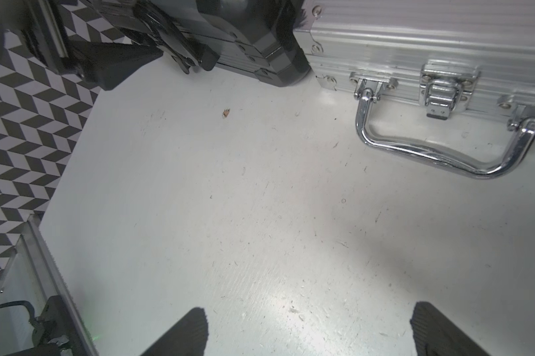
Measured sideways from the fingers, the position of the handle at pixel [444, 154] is 0.102 m right.
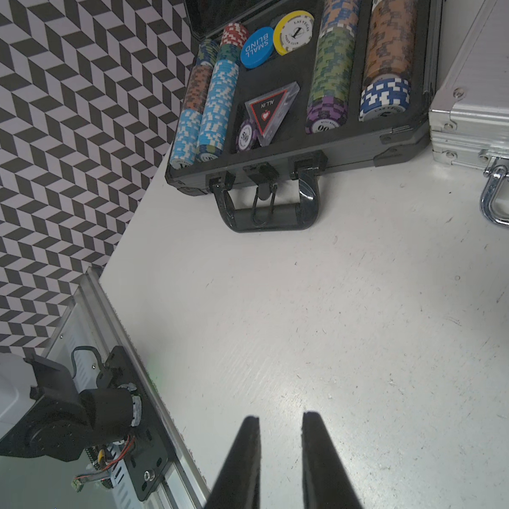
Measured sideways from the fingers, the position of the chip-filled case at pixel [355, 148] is 0.090 m right.
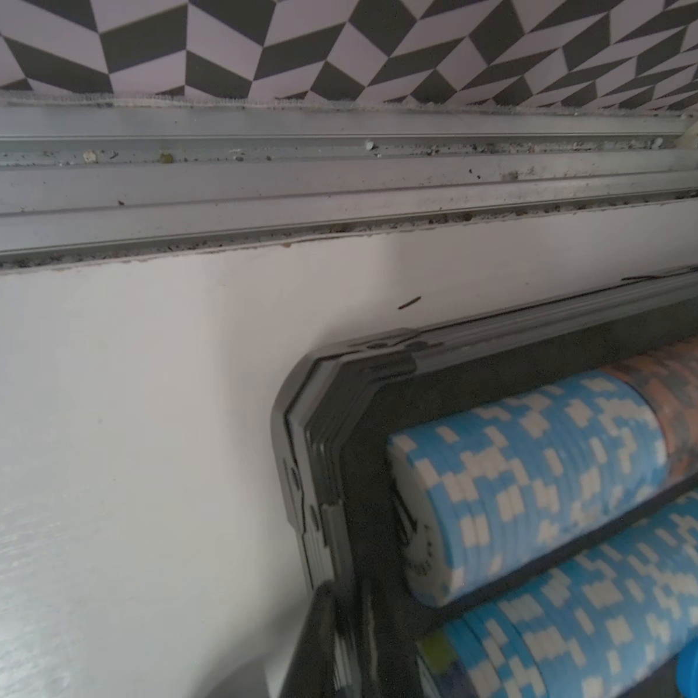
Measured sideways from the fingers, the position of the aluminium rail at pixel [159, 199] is 0.052 m left.
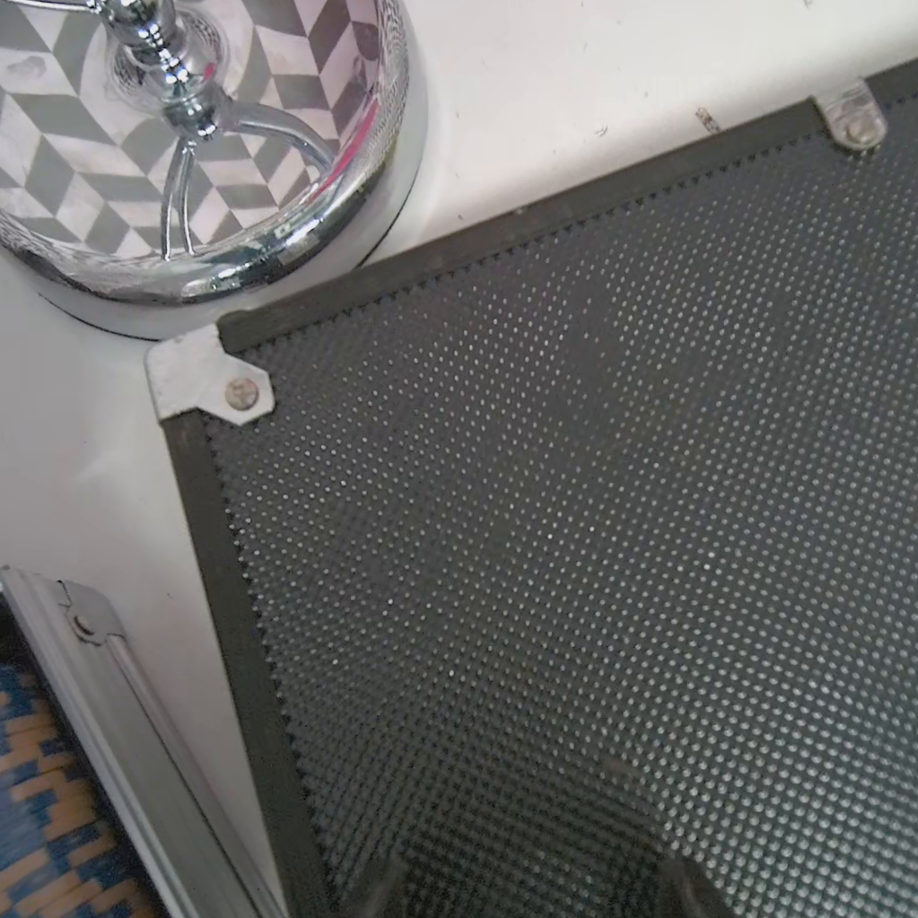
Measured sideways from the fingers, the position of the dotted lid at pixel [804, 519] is 0.059 m right.
